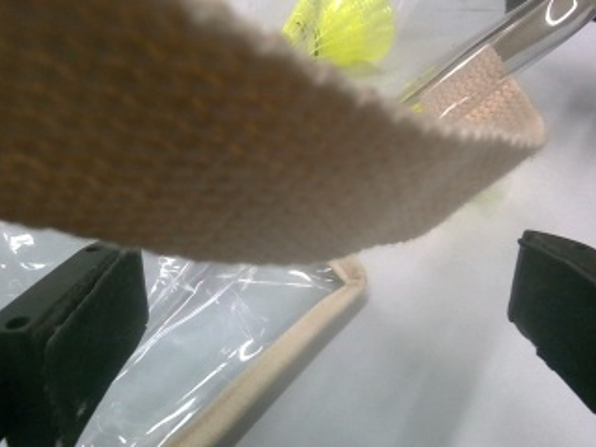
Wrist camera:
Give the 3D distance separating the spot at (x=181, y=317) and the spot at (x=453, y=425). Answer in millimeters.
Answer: 107 millimeters
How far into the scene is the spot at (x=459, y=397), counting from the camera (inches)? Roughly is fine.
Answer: 6 inches
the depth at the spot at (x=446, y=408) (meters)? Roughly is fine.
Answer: 0.15 meters
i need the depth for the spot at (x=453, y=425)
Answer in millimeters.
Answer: 144 millimeters
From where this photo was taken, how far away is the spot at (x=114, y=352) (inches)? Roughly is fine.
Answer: 3 inches
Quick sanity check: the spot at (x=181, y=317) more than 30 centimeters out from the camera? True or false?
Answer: false
